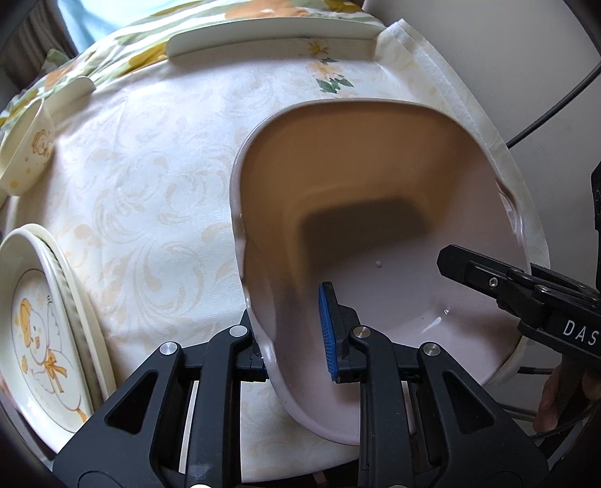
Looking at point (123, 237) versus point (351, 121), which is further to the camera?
point (123, 237)

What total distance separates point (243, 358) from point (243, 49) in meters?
0.287

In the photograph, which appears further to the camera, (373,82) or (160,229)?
(373,82)

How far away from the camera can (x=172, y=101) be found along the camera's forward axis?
17.4 cm

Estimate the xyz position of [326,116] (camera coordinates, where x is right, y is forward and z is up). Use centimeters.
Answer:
(1.2, 9.9, 5.4)

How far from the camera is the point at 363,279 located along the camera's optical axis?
0.457ft

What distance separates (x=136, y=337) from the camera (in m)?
0.117

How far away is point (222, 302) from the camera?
0.135m

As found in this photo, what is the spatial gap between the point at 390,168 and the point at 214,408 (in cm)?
15.1

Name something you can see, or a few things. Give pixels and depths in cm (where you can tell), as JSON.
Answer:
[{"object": "black cable", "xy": [555, 109]}, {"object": "large pale pink basin", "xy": [374, 210], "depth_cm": 15.3}, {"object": "small cream bowl", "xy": [27, 149]}, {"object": "cream patterned tablecloth", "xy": [149, 195], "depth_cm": 14.8}]

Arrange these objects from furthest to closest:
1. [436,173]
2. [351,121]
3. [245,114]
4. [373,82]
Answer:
[373,82] > [245,114] > [436,173] > [351,121]

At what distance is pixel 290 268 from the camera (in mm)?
129

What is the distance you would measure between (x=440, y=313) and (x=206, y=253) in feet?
0.546

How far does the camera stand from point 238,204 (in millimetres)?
78

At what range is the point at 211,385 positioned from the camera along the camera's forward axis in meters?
0.051

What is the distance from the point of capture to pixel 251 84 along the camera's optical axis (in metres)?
0.188

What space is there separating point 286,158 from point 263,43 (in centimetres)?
20.8

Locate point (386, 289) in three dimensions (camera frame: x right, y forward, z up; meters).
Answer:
(0.055, 0.139, -0.037)
